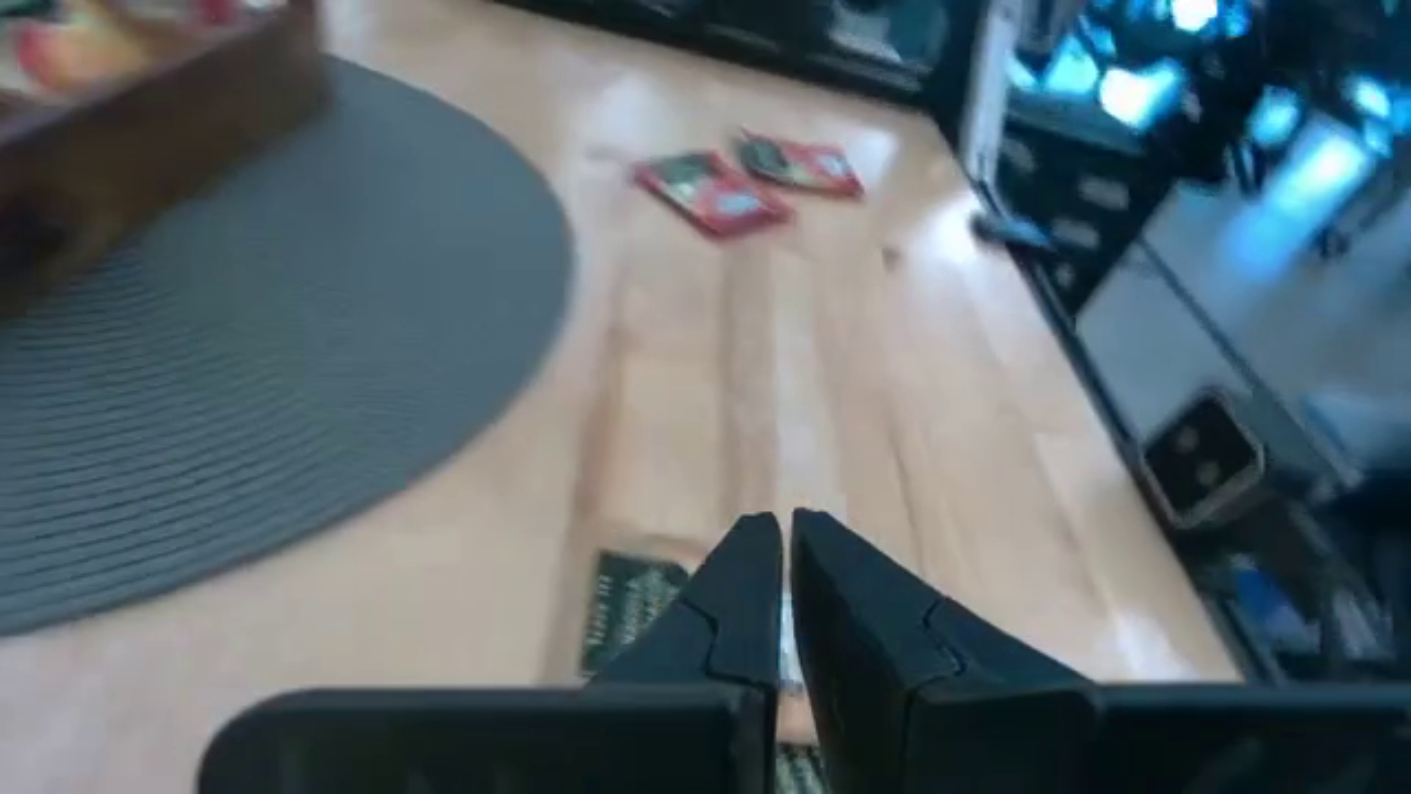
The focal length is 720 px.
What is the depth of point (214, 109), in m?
0.29
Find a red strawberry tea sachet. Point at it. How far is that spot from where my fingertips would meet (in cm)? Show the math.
Where the fingertips would meet: pixel (778, 529), depth ≈ 11.0 cm
Red strawberry tea sachet: pixel (805, 166), depth ≈ 44.8 cm
Forward = object depth - fingertip depth = 44.8 - 11.0 = 33.8 cm
Right of the fingertips ≈ 4.9 cm
Down from the fingertips ≈ -16.8 cm
Straight-line distance = √(forward² + right² + down²) = √(33.8² + 4.9² + (-16.8)²) = 38.1 cm
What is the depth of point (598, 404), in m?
0.26
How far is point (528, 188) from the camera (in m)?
0.35
